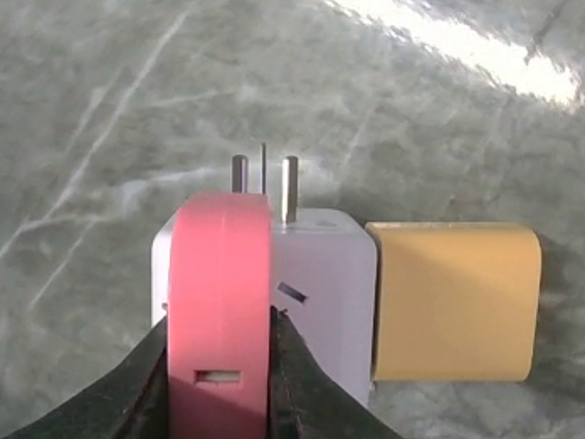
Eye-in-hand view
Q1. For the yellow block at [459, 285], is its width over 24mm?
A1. yep

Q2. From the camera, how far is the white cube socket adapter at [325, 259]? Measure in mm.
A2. Along the camera's viewing axis, the white cube socket adapter at [325, 259] is 173mm out.

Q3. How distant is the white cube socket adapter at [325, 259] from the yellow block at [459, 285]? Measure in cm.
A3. The distance of the yellow block at [459, 285] from the white cube socket adapter at [325, 259] is about 3.8cm.

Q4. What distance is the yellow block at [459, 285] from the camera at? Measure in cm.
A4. Along the camera's viewing axis, the yellow block at [459, 285] is 17.8cm out.

